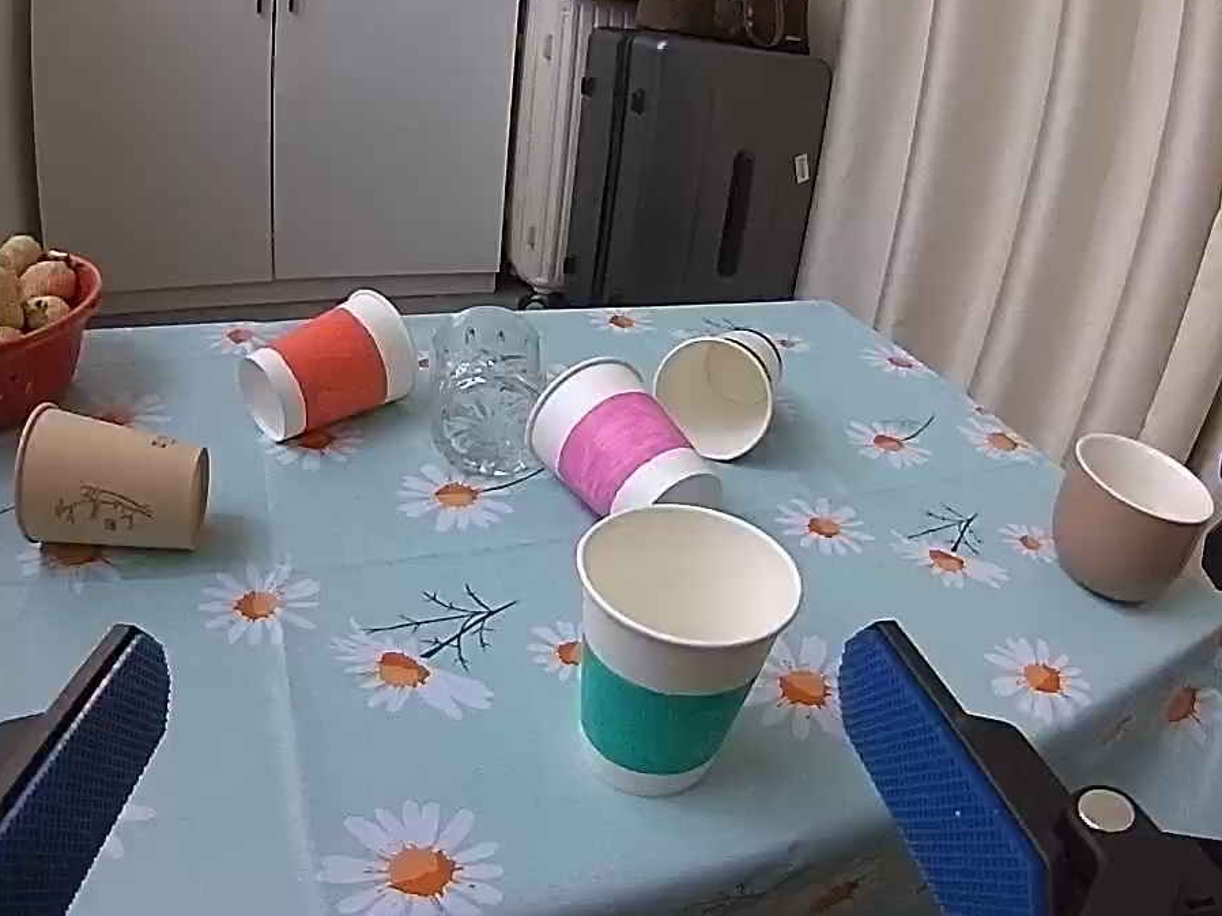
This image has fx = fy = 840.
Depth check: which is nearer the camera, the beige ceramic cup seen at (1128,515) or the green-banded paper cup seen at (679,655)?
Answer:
the green-banded paper cup
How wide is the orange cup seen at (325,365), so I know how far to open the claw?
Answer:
6.5 cm
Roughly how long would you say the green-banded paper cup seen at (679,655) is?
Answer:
9.9 cm
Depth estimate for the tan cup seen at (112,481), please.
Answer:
35.8 cm
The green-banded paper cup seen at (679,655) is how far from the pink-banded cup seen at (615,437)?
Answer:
18.4 cm
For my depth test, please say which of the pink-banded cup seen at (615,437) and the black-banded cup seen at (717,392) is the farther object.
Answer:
the black-banded cup
